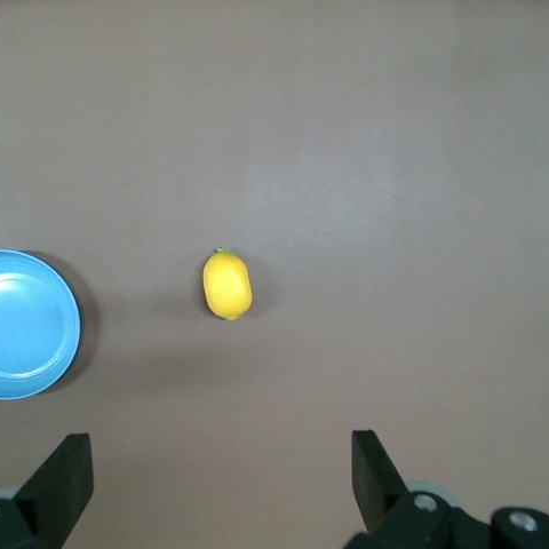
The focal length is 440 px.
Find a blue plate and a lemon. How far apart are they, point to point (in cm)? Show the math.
Blue plate: pixel (4, 313), depth ≈ 58.8 cm
Lemon: pixel (228, 288), depth ≈ 53.7 cm
Gap in the image plane ≈ 30.5 cm
Depth gap = 58.8 - 53.7 = 5.1 cm
Straight-line distance = √(gap in the image plane² + depth gap²) = √(30.5² + 5.1²) = 30.9 cm
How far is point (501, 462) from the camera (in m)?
0.62
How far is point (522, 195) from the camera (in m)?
0.60
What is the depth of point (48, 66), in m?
0.58
